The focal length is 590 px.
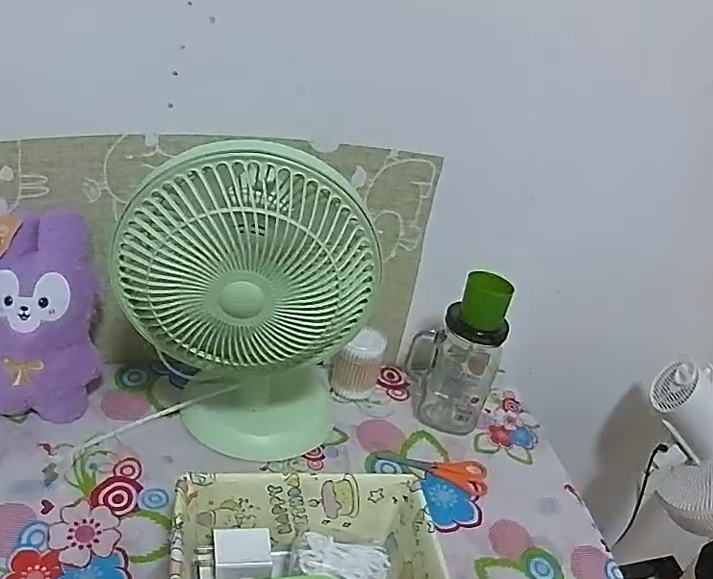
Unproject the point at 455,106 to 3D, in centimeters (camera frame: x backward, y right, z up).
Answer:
(-65.2, 11.8, 21.2)

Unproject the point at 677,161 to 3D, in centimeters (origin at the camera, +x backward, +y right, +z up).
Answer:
(-75.8, 46.7, 20.9)

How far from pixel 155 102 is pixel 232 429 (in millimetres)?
354

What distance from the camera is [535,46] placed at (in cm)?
63.5

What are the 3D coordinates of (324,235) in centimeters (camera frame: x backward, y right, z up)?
(-43.7, -2.2, 4.0)

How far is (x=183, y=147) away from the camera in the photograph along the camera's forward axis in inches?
23.40

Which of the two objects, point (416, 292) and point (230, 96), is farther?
point (416, 292)

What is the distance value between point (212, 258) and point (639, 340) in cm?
75.8

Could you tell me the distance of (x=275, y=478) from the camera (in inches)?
17.30

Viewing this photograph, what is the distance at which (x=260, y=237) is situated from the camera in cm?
42.2

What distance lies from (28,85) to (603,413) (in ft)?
3.227

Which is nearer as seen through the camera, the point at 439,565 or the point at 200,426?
the point at 439,565

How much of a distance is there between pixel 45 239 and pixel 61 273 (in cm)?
4.5

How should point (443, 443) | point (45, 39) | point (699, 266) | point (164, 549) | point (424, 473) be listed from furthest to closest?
1. point (699, 266)
2. point (443, 443)
3. point (424, 473)
4. point (45, 39)
5. point (164, 549)

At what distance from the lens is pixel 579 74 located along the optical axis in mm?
665

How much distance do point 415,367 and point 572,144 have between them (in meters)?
0.354

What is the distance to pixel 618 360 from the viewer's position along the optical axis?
3.009 ft

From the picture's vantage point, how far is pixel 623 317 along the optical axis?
2.872 ft

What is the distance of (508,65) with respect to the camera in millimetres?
641

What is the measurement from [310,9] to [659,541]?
1479mm

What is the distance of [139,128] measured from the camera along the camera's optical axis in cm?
57.2

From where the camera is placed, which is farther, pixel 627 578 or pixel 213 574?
pixel 627 578

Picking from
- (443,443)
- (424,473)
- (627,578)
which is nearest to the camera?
(424,473)
